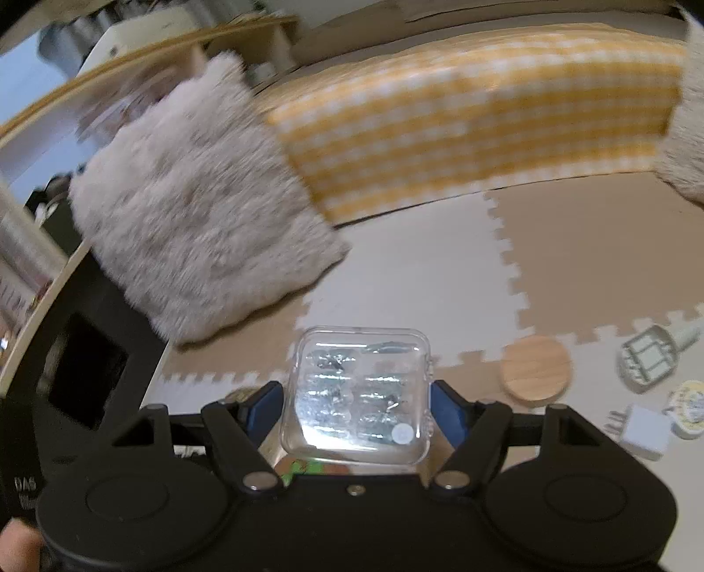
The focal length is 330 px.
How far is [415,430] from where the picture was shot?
0.12m

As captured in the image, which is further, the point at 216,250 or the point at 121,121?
the point at 121,121

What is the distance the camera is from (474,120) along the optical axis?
14.37 inches

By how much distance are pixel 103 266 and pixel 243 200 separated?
279mm

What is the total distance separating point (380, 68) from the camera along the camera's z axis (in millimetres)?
376

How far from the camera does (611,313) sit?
0.26 metres

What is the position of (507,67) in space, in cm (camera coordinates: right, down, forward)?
(18.5, -29.6, 29.7)

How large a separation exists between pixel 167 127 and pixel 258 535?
18.23 inches

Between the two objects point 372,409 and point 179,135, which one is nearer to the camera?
point 372,409

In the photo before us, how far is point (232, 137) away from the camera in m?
0.36

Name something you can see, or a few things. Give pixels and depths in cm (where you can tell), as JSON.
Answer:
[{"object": "grey-white housing", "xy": [649, 359]}, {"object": "white plug adapter", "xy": [642, 433]}, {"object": "wooden disc", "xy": [536, 372], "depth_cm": 25.2}]

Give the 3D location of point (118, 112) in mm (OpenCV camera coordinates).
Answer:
(-568, -451, 511)

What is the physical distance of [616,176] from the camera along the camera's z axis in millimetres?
368

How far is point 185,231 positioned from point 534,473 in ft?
1.47

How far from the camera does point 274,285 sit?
44.6 cm

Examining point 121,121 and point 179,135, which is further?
point 121,121

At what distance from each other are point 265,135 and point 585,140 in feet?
1.52

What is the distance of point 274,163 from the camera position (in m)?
0.40
